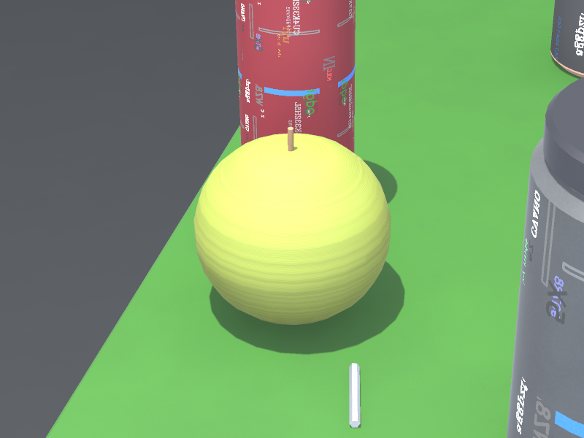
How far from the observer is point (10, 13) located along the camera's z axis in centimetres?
233.4

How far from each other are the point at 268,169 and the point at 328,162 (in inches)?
0.99

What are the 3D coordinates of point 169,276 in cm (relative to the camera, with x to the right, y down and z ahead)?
(-5.6, 2.6, 64.9)

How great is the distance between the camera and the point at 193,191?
6.107 feet

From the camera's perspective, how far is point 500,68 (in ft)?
2.676

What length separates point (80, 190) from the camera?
1.869m

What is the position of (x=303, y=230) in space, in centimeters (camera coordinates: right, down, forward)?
(0.5, 0.5, 56.9)

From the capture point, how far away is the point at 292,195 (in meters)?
0.571

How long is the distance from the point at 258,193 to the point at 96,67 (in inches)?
64.21

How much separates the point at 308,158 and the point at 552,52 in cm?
28.2

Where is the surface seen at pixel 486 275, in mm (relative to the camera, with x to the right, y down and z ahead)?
(88, 26, 645)

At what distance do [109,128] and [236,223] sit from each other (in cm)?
145.7

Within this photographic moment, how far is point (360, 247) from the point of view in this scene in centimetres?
58.0

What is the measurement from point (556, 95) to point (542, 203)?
3.9cm

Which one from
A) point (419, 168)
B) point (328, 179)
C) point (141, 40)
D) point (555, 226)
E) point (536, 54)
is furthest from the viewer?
point (141, 40)

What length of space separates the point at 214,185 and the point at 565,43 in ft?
0.956

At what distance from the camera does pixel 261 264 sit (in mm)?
573

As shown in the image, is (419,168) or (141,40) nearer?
(419,168)

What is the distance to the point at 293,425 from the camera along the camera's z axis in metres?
0.562

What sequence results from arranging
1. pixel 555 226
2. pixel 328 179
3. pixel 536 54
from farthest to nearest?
pixel 536 54 > pixel 328 179 > pixel 555 226

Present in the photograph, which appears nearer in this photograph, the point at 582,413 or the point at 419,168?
the point at 582,413

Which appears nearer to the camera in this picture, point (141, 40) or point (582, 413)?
point (582, 413)

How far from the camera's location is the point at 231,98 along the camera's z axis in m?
2.074
